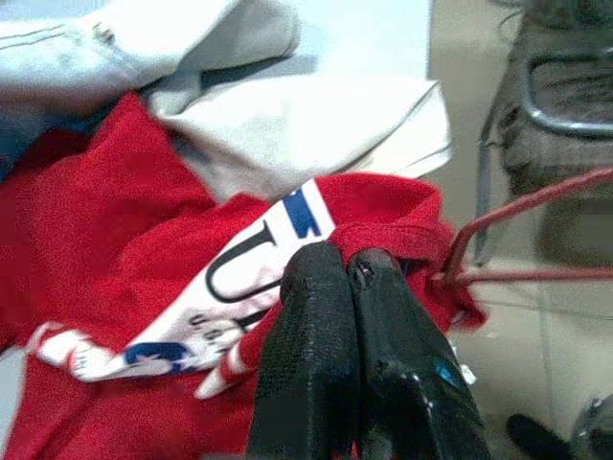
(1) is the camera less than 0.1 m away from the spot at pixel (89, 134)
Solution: nope
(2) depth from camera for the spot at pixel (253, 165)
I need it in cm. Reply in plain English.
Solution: From the viewpoint of this photo, the spot at pixel (253, 165) is 25.5 cm away.
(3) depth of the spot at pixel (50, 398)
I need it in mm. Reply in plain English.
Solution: From where the picture was taken, the spot at pixel (50, 398) is about 217 mm away.
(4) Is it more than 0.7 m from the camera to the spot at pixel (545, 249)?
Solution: yep
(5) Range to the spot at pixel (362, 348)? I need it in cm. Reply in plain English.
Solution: The camera is separated from the spot at pixel (362, 348) by 6.4 cm.
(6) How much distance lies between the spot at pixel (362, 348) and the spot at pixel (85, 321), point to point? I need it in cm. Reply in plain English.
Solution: The distance from the spot at pixel (362, 348) to the spot at pixel (85, 321) is 19.2 cm.
